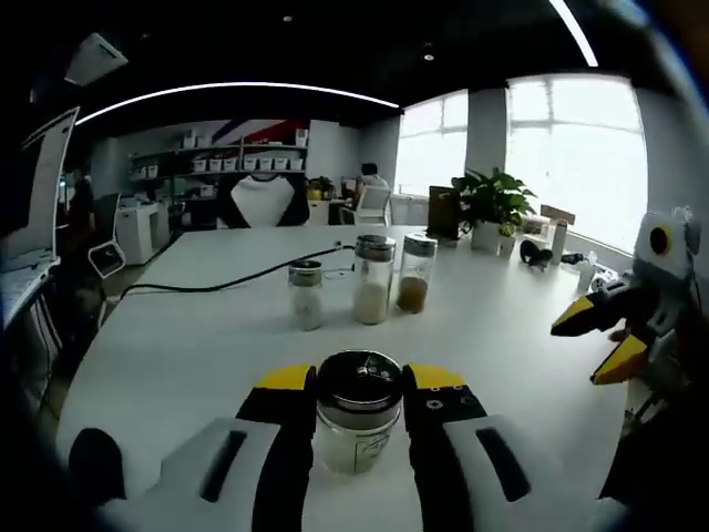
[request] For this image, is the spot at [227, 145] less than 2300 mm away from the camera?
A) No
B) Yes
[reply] A)
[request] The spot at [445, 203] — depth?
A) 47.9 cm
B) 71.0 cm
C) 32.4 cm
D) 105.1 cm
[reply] D)
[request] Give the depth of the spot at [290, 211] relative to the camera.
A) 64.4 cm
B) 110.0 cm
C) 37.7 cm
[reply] B)
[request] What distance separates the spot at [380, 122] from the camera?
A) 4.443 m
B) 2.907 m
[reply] A)
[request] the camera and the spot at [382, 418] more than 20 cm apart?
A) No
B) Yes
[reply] A)
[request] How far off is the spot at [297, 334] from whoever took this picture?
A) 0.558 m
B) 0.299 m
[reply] B)
